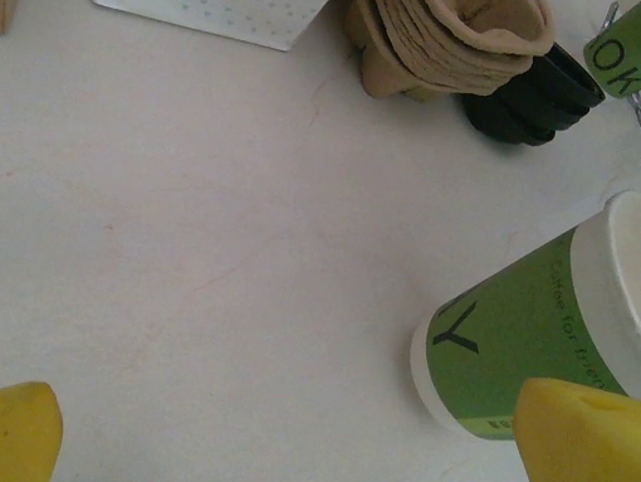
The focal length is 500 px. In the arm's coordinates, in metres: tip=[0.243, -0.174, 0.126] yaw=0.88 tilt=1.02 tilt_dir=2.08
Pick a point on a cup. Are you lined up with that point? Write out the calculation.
Cup: at (583, 311)
Where the gripper would land if it went straight down: (132, 437)
Gap right in the image ≈ 0.115 m
Gap up in the image ≈ 0.035 m
Image right, in the arm's axes = (cos(yaw), sin(yaw)) = (cos(0.88), sin(0.88)) = (0.637, 0.771)
Image up, in the arm's axes = (-sin(yaw), cos(yaw)) = (-0.771, 0.637)
Move = gap right × image right + gap up × image up = 0.115 × (0.637, 0.771) + 0.035 × (-0.771, 0.637) = (0.046, 0.111) m
Goal = tip + move = (0.243, -0.174) + (0.046, 0.111) = (0.289, -0.063) m
Length of the move = √(0.046² + 0.111²) = 0.120 m
Lined up (within 0.02 m)? 0.120 ≥ 0.02, so no
